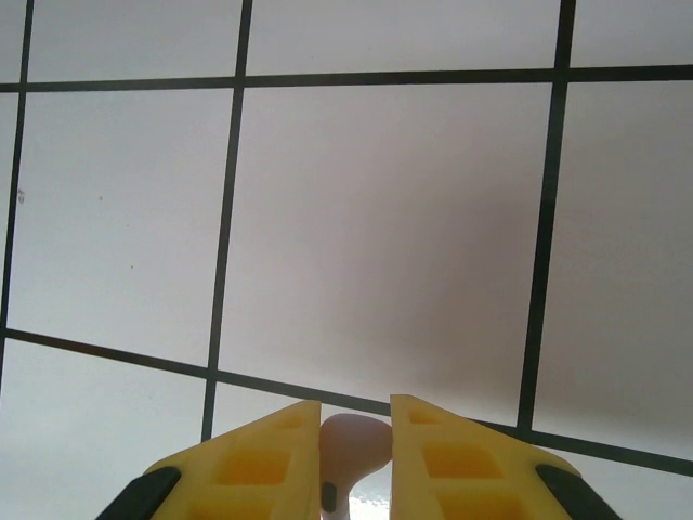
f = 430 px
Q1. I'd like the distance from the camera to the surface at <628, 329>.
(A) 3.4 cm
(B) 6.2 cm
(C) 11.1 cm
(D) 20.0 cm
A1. (C)

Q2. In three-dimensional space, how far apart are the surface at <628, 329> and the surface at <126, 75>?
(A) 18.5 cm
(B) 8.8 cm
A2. (A)

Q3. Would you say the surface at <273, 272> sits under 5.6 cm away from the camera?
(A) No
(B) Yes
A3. (A)

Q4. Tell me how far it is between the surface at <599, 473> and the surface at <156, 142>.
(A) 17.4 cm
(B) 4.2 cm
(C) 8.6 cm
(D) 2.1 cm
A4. (A)

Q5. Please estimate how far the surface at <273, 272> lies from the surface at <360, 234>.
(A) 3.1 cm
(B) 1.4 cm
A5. (A)

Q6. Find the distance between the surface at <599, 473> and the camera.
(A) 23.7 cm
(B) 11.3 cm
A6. (B)

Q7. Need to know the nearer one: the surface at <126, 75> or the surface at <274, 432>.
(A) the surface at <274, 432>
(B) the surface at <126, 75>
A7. (A)

